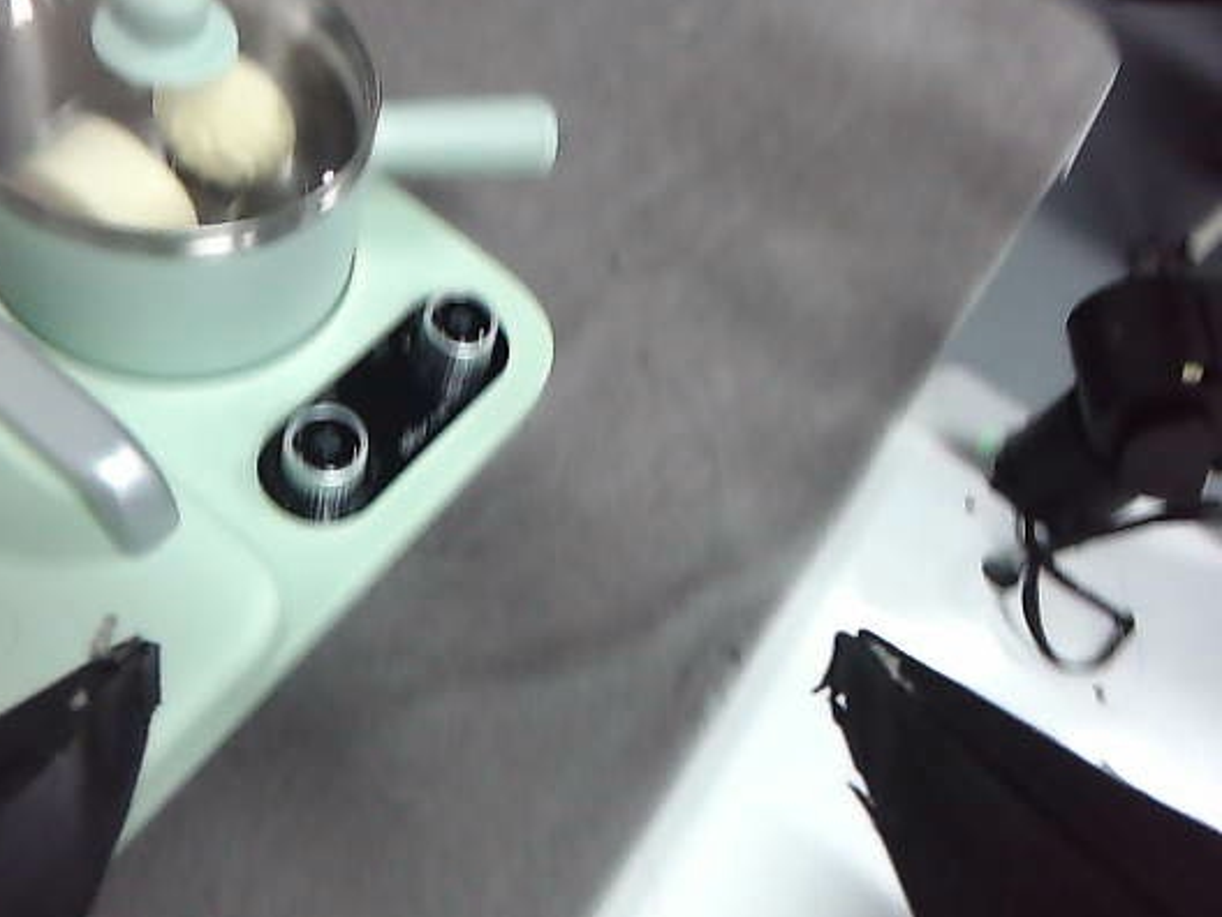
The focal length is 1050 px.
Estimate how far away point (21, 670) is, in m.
0.329
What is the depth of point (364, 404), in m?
0.437
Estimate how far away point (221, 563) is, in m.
0.357
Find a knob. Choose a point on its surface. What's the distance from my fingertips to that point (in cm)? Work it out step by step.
Where the fingertips would meet: pixel (507, 668), depth ≈ 12.3 cm
Knob: pixel (325, 443), depth ≈ 40.6 cm
Forward = object depth - fingertip depth = 40.6 - 12.3 = 28.3 cm
Right of the fingertips ≈ -6.8 cm
Down from the fingertips ≈ -1.9 cm
Distance = sqrt(forward^2 + right^2 + down^2) = sqrt(28.3^2 + (-6.8)^2 + (-1.9)^2) = 29.2 cm
